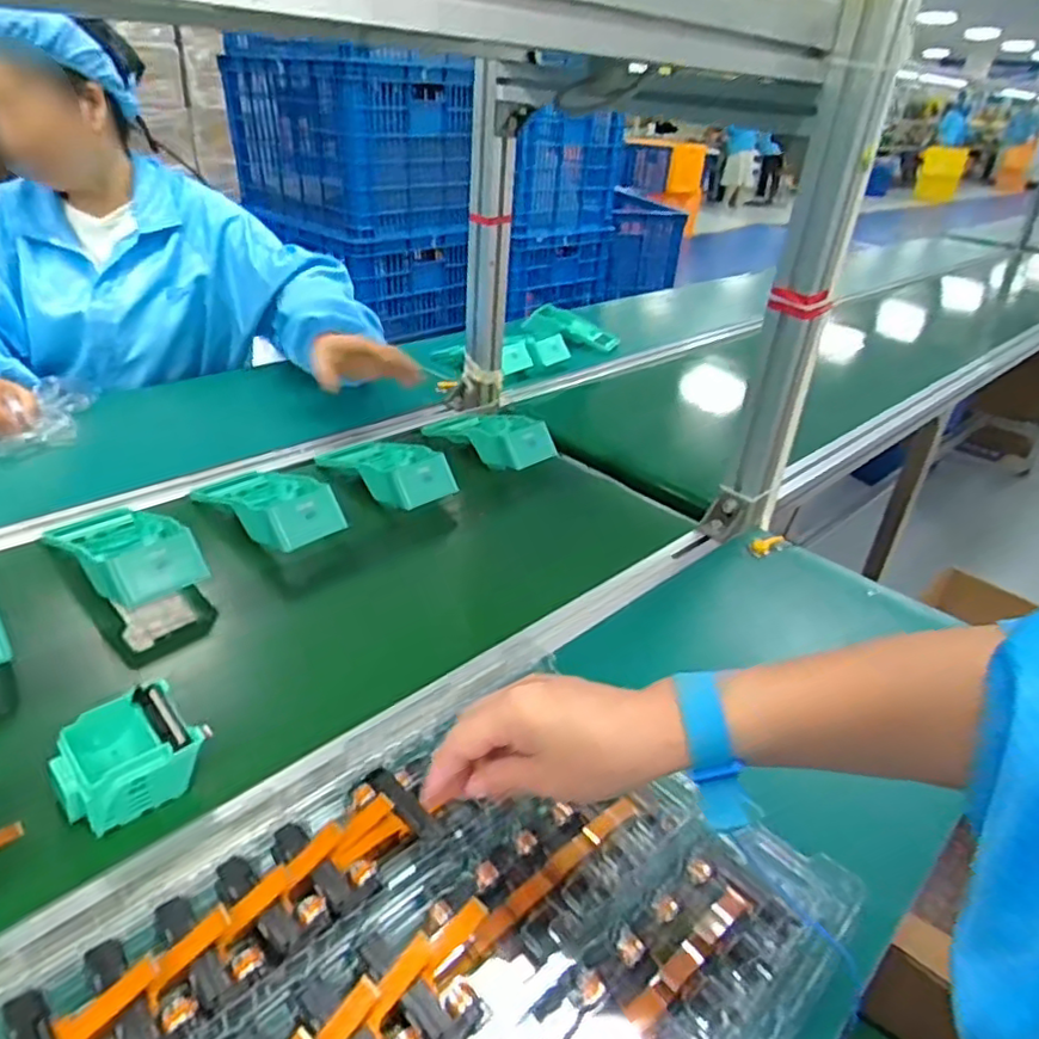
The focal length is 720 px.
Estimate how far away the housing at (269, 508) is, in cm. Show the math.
Endpoints: (190, 497), (348, 525)
Physical size ≈ 17.0 cm
Size in the image = sqrt((348 - 190)^2 + (525 - 497)^2) = 160 px
Distance = focal length * physical size / size in the image = 720 * 17.0 / 160 = 76.5 cm
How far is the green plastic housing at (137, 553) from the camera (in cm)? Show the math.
Endpoints: (44, 536), (210, 578)
Physical size ≈ 16.0 cm
Size in the image = sqrt((210 - 44)^2 + (578 - 536)^2) = 171 px
Distance = focal length * physical size / size in the image = 720 * 16.0 / 171 = 67.4 cm
